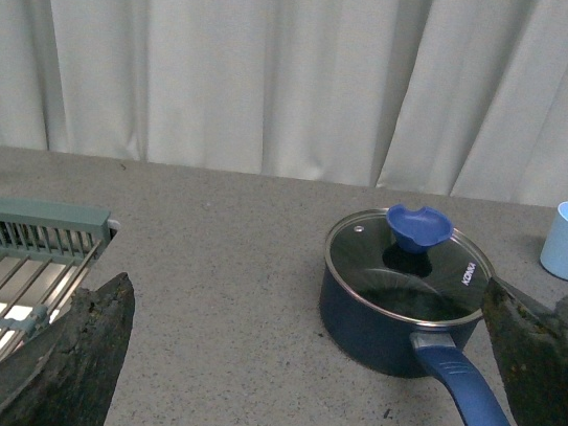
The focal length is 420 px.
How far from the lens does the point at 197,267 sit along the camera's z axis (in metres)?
0.51

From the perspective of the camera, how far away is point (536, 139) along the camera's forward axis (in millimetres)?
655

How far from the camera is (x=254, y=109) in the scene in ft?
2.16

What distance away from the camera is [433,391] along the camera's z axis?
1.305 ft

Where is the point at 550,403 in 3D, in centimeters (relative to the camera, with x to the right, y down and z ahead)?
(5.0, 3.6, 8.0)

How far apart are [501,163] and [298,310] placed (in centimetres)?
42.9

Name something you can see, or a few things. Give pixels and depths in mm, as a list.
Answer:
- pot (383,327): 369 mm
- grey countertop (216,268): 514 mm

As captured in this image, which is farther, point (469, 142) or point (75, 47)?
point (469, 142)

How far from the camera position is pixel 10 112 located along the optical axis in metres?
0.70

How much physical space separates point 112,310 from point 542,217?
2.477 feet

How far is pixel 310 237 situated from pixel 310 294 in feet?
0.37

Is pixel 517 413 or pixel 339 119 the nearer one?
pixel 517 413

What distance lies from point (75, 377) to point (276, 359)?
1.181 feet

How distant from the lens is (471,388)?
0.964ft

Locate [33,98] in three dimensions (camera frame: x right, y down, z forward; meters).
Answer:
(-0.428, -0.195, 0.692)

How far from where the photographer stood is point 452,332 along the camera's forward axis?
36.2cm

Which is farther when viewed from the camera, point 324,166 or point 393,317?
point 324,166

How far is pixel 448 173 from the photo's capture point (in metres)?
0.70
